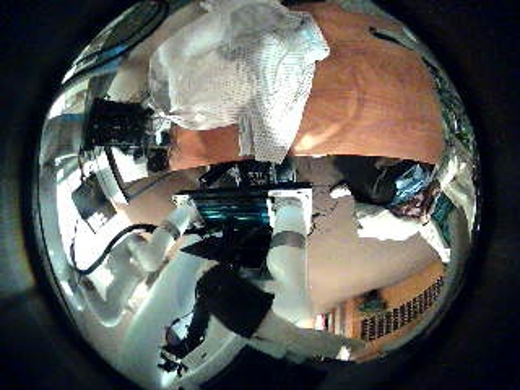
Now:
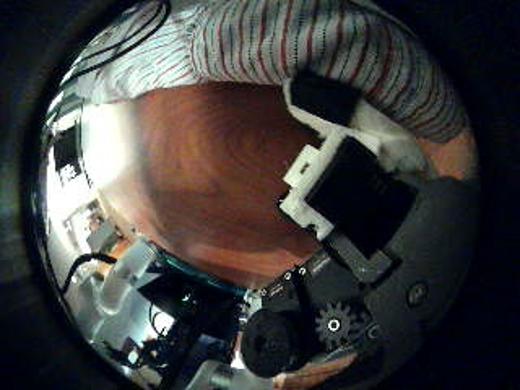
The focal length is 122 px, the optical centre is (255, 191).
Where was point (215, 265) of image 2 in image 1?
[228, 146]
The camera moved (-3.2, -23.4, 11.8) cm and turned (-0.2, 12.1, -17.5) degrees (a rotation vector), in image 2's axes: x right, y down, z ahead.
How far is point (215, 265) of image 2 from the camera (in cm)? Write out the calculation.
Same point in image 1: (228, 146)
Lens distortion: too large to triangulate
Estimated depth ~ 14.6 cm
